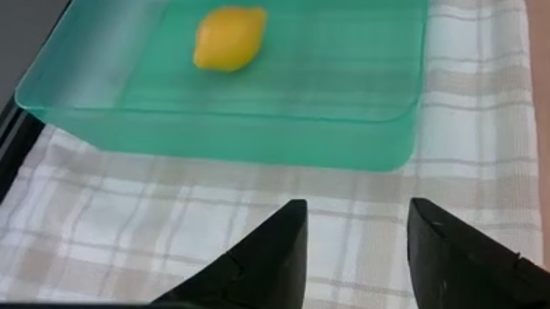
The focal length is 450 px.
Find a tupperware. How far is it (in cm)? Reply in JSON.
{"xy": [329, 56], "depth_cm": 32.5}
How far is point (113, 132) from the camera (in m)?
0.29
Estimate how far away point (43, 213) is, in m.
0.31
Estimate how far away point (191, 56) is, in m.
0.36
